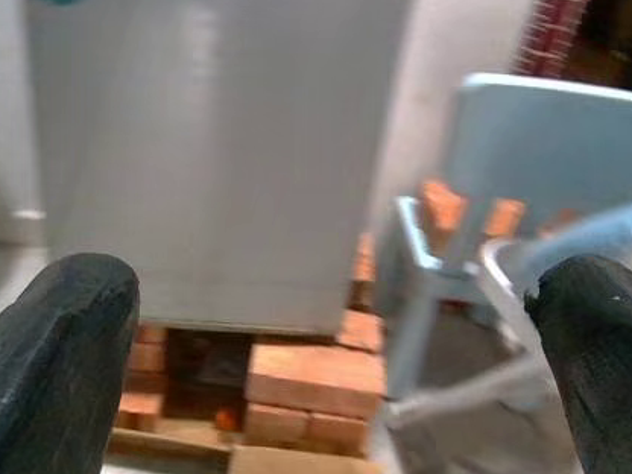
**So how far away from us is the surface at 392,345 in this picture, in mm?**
Somewhere near 1144 millimetres.

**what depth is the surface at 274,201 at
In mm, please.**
856 millimetres, roughly.

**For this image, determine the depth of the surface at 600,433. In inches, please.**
Somewhere near 3 inches.

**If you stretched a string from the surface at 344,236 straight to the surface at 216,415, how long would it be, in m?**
It comes to 0.42 metres.

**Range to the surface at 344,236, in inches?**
35 inches, roughly.

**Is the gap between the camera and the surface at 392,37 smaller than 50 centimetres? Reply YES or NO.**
NO.

